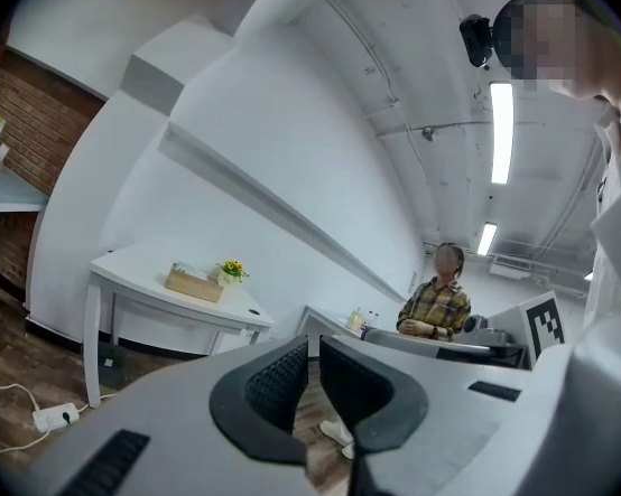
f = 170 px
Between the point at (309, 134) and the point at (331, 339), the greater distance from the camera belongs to the point at (309, 134).
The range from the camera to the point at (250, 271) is one hundred twenty-nine centimetres.
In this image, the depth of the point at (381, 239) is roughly two hundred thirty-four centimetres.
